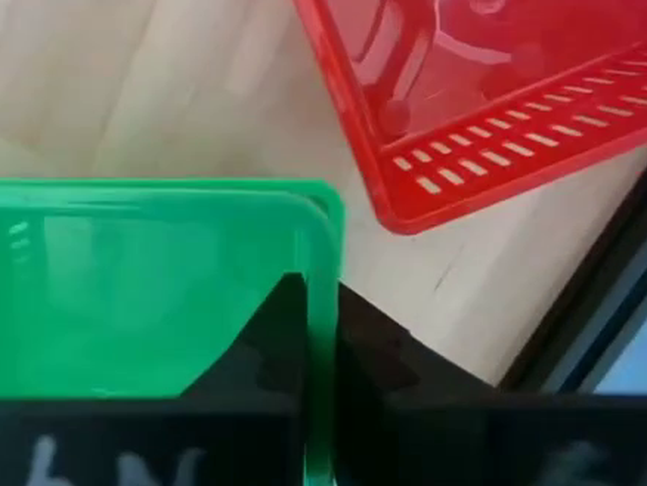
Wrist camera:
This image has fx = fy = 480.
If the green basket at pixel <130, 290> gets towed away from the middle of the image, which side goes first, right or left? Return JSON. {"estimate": "left"}
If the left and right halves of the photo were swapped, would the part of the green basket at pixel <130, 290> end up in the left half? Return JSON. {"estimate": "no"}
